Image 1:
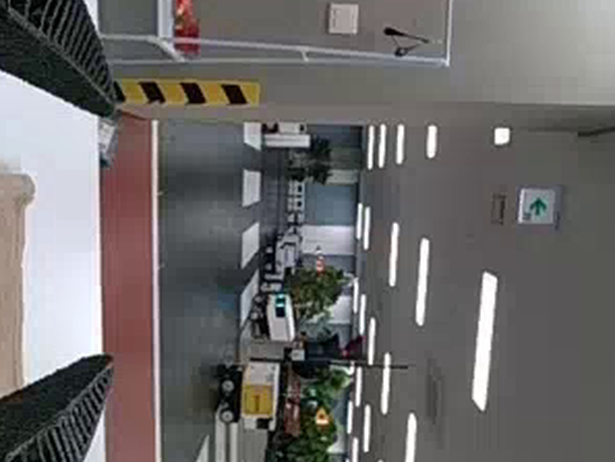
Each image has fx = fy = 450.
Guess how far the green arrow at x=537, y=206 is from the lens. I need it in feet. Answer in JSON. {"answer_ft": 10}
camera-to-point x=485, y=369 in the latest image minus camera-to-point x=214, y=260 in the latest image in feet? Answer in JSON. {"answer_ft": -3}
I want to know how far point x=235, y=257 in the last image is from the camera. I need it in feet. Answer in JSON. {"answer_ft": 20}
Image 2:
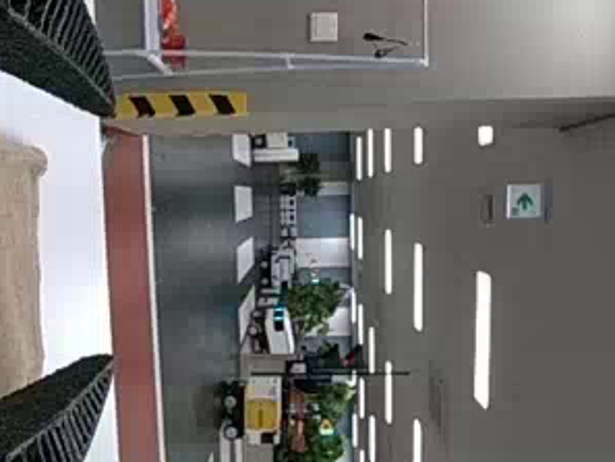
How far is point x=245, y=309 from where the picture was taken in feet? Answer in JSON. {"answer_ft": 24}
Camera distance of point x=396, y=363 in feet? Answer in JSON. {"answer_ft": 27}
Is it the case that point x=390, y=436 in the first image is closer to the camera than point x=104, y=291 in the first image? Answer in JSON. {"answer": false}
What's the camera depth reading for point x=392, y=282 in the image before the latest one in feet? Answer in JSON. {"answer_ft": 29}
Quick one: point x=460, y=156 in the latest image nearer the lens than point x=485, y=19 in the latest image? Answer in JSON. {"answer": false}
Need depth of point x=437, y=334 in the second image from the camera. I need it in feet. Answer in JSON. {"answer_ft": 19}
